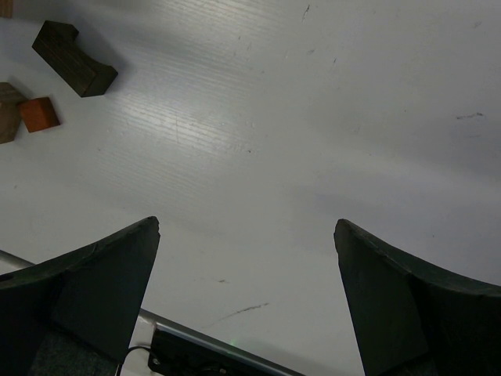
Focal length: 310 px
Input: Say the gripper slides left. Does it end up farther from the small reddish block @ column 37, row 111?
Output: no
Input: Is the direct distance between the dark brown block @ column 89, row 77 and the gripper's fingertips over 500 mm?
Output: no
